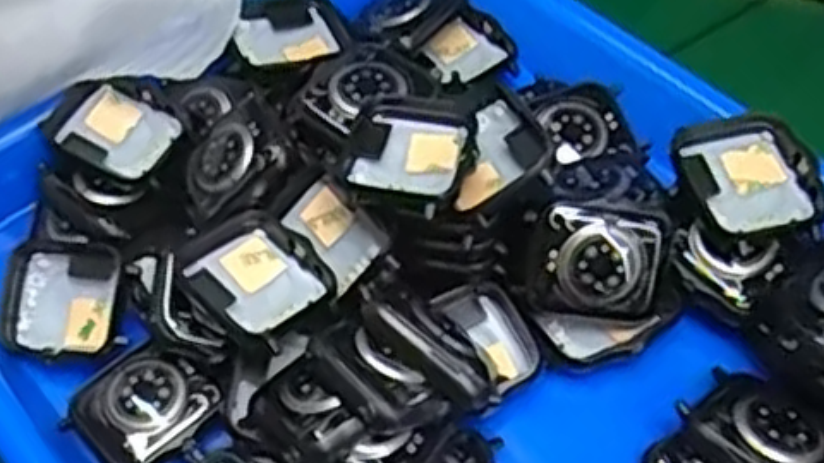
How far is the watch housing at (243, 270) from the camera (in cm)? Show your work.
Opposite edges: (215, 226), (292, 326)
True size ≈ 3.8 cm
Apparent size = √((292 - 215)² + (326 - 226)²) = 126 px
Focal length ≈ 1040 px
Distance from the camera = focal length × true size / apparent size = 1040 × 3.8 / 126 = 31.4 cm
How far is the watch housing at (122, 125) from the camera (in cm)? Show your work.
Opposite edges: (64, 98), (169, 153)
True size ≈ 4.1 cm
Apparent size = √((169 - 64)² + (153 - 98)²) = 119 px
Distance from the camera = focal length × true size / apparent size = 1040 × 4.1 / 119 = 35.8 cm
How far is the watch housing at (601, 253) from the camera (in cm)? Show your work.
Opposite edges: (520, 259), (665, 259)
True size ≈ 4.4 cm
Apparent size = 665 - 520 = 145 px
Distance from the camera = focal length × true size / apparent size = 1040 × 4.4 / 145 = 31.6 cm
